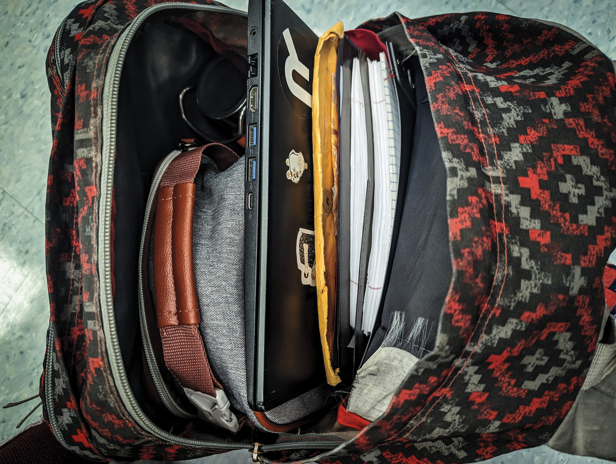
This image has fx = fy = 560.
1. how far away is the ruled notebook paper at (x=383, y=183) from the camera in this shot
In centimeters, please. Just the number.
35.1
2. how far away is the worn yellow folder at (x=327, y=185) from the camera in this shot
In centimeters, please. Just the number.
35.5
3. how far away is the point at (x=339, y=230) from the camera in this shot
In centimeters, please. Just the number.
35.0
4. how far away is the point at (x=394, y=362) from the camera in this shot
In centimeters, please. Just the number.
32.4
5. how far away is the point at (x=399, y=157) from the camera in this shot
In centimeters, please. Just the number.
35.4
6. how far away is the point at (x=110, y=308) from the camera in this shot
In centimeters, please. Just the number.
31.0
